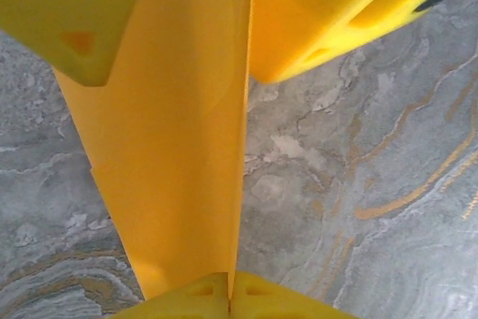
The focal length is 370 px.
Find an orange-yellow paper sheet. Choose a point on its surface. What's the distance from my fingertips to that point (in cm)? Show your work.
Where the fingertips would meet: at (227, 293), depth ~ 9.3 cm
Orange-yellow paper sheet: at (163, 129), depth ~ 10.9 cm
Ahead = object depth - fingertip depth = 10.9 - 9.3 = 1.6 cm
Right of the fingertips ~ -1.9 cm
Down from the fingertips ~ -4.3 cm
Straight-line distance = sqrt(ahead**2 + right**2 + down**2) = sqrt(1.6**2 + (-1.9)**2 + (-4.3)**2) = 5.0 cm
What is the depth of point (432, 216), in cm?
10.1
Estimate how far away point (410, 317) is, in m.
0.096
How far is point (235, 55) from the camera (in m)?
0.108
